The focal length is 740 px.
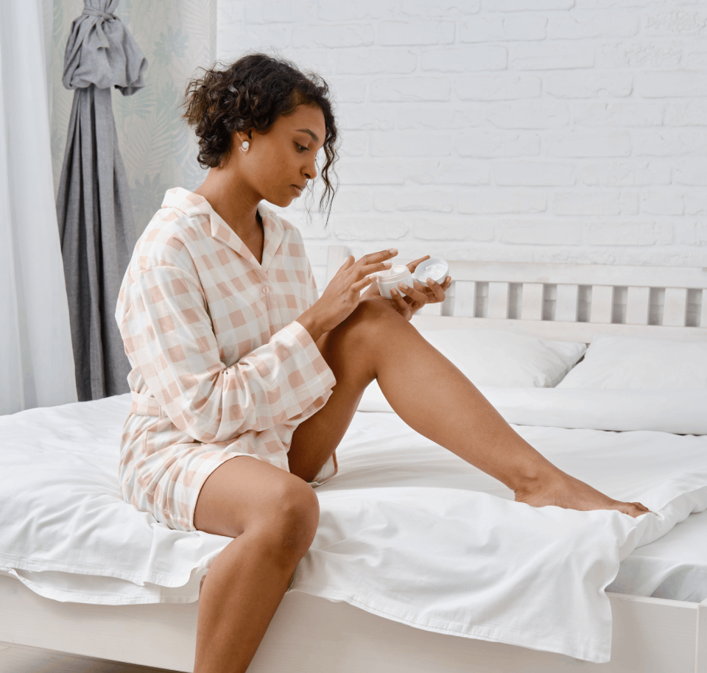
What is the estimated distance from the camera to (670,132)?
217cm

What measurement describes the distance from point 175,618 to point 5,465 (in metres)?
0.40

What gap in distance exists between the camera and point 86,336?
2561mm

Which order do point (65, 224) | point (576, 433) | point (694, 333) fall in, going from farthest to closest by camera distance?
point (65, 224), point (694, 333), point (576, 433)

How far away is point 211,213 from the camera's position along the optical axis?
112 cm

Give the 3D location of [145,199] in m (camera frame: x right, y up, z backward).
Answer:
(-0.80, 0.53, -2.85)

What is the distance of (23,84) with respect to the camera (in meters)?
2.20

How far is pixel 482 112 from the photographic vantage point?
2312mm

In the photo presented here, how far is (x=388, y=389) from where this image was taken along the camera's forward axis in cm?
111

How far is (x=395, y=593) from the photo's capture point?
85 cm

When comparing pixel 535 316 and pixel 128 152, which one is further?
pixel 128 152

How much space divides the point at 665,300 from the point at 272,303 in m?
1.43

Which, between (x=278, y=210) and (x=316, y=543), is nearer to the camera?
(x=316, y=543)

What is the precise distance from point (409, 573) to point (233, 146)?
70cm

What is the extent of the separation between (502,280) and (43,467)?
1525mm

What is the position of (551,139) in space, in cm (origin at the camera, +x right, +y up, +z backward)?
(60, 60, -226)

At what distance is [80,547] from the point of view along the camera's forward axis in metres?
0.94

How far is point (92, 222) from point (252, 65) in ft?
4.85

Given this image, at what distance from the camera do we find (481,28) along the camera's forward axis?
2.30 metres

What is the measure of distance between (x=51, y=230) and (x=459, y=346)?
1.28 metres

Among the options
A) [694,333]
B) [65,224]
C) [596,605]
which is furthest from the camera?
[65,224]

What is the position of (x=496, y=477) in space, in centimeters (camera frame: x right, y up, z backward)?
(20, -20, -104)

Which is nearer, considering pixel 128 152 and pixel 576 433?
pixel 576 433
